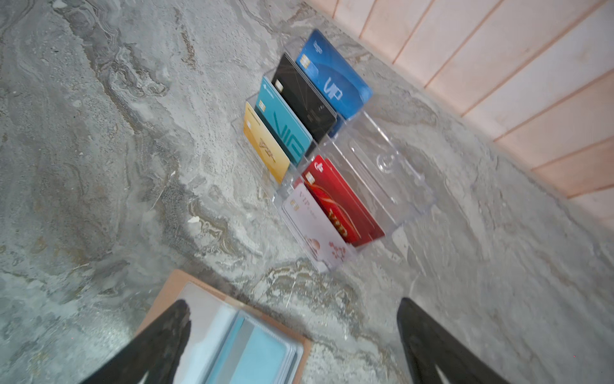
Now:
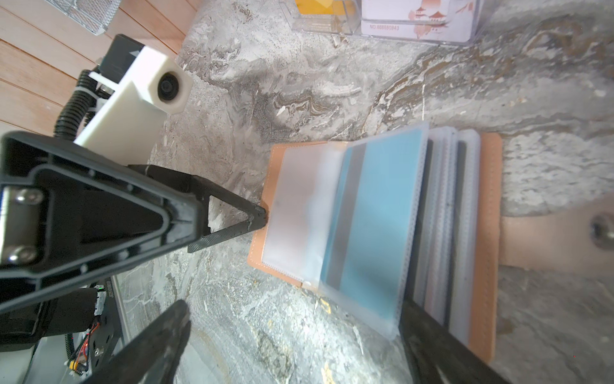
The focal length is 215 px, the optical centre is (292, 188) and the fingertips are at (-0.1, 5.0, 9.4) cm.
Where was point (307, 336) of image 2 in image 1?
out of view
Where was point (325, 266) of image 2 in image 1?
out of view
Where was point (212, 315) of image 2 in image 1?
out of view
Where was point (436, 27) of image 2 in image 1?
[312, 254]
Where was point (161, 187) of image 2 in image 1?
out of view
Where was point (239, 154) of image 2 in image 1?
[128, 235]
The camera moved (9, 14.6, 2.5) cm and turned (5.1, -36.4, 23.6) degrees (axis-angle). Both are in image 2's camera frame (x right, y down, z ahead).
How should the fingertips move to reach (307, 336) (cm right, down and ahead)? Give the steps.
In image 1: out of view, so can't triangulate
Depth by eye ≈ 14.8 cm
Right of the camera ≈ 1.1 cm
Down from the camera ≈ 9.6 cm
Offset = (right, down, depth) − fingertips = (1.1, 9.6, 14.8) − (-0.1, 5.0, 9.4) = (1.2, 4.6, 5.4) cm
Between the fingers? no
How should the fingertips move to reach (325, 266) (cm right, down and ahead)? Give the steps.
In image 1: out of view, so can't triangulate
Depth by eye ≈ 13.7 cm
Right of the camera ≈ 2.1 cm
Down from the camera ≈ 4.7 cm
Offset = (right, down, depth) − fingertips = (2.1, 4.7, 13.7) − (-0.1, 5.0, 9.4) = (2.2, -0.3, 4.3) cm
Between the fingers? no
